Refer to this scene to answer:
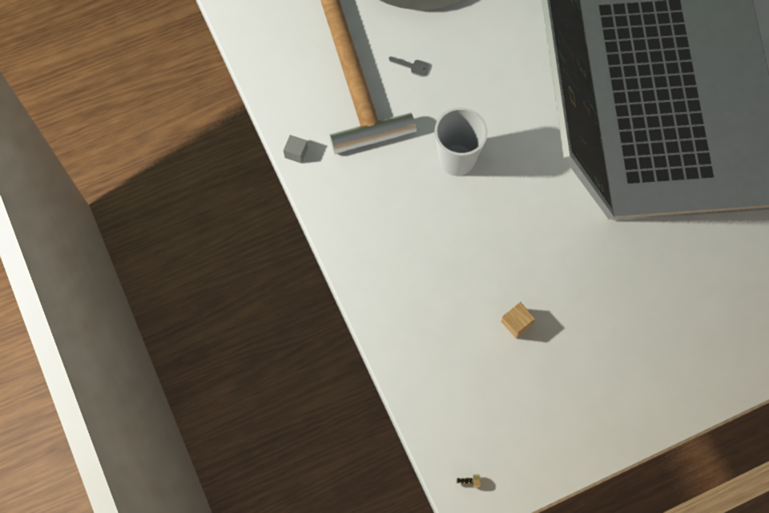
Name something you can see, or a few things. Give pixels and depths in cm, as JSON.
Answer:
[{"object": "hammer", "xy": [360, 92], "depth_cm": 145.8}, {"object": "cup", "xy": [460, 139], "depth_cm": 144.3}]

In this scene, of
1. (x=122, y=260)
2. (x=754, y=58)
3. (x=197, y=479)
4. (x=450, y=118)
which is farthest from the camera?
(x=122, y=260)

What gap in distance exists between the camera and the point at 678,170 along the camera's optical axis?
1.43 metres

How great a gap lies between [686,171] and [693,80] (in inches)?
5.18

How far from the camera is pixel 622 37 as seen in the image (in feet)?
4.92

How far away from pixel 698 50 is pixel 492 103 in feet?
0.94

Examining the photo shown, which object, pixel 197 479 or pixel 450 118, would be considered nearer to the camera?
pixel 450 118

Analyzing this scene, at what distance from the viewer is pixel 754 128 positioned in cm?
145.4

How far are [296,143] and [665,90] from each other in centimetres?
48.8

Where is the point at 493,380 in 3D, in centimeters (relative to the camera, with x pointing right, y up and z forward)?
(13.1, -15.0, 135.5)

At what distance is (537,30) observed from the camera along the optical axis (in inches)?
59.73

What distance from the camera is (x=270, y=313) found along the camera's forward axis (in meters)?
2.02

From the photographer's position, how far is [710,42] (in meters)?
1.50

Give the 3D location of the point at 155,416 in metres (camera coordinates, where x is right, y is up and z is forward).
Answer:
(-0.343, -0.240, 1.684)

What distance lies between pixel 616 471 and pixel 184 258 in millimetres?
1007

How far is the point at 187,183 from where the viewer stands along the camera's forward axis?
2.10 m

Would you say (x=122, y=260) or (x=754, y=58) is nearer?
(x=754, y=58)

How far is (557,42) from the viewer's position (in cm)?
128.6
